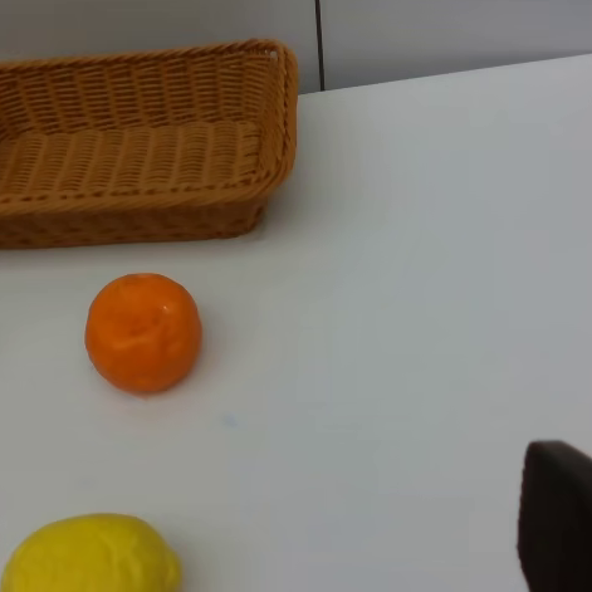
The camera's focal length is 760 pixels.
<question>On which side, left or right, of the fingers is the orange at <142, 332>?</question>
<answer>left</answer>
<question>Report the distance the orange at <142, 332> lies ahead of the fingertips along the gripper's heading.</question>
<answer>0.303 meters</answer>
